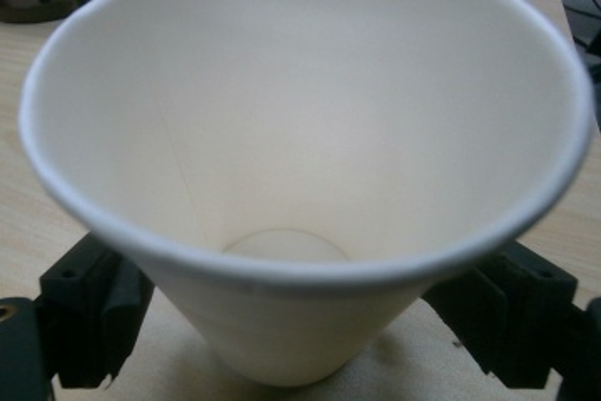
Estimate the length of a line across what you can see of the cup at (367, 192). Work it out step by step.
Physical size ~ 4.9 cm
Opposite edges: (49, 192), (563, 192)
Size in the image = 563 - 49 = 514 px
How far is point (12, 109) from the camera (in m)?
0.201
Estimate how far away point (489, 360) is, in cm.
6.9
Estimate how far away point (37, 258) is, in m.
0.138
